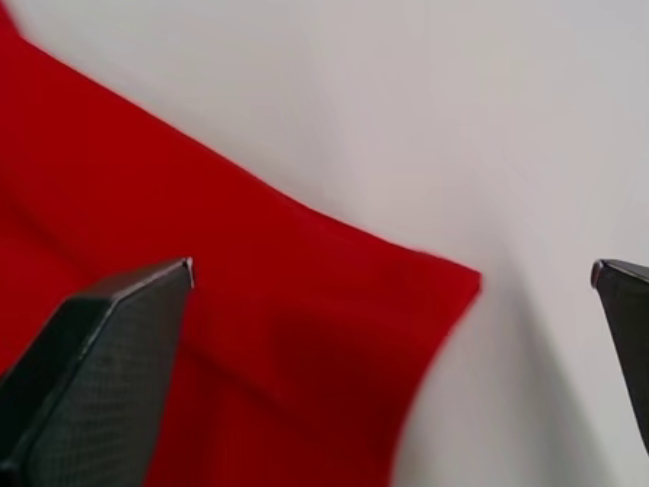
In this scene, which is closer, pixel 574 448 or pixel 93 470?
pixel 93 470

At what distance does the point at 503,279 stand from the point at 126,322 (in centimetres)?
8.3

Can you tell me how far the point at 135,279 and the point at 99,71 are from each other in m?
0.114

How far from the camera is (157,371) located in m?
0.086

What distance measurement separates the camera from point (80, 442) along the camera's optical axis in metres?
0.063

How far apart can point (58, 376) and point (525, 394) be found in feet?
0.294

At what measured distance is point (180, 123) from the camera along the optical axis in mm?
160

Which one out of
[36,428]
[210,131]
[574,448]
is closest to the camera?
[36,428]

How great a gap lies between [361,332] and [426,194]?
0.039 meters

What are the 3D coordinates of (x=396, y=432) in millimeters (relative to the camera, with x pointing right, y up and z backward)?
(15, -38, -117)

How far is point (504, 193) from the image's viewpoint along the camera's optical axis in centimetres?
13.4

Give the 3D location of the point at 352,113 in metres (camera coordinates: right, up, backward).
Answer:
(0.008, 0.035, -0.152)

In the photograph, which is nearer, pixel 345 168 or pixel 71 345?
pixel 71 345

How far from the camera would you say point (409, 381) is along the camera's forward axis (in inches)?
4.68

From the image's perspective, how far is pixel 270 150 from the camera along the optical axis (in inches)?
5.96

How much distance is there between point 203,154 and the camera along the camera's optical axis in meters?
0.153

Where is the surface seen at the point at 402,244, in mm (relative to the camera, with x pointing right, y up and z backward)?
(18, 0, -132)

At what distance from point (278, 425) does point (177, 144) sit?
81mm

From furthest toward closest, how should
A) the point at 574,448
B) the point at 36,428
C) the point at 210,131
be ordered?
the point at 210,131 > the point at 574,448 > the point at 36,428

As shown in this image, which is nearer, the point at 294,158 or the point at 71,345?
the point at 71,345

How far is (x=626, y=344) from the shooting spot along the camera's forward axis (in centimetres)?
8.8

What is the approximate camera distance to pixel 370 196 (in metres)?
0.139
